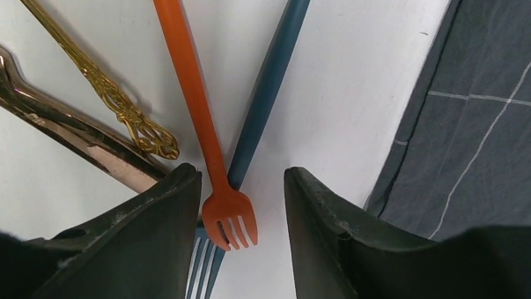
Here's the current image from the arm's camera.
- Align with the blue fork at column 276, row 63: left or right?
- right
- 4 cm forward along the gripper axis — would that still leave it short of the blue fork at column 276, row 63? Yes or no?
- no
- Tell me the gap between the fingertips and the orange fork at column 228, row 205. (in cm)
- 1.6 cm
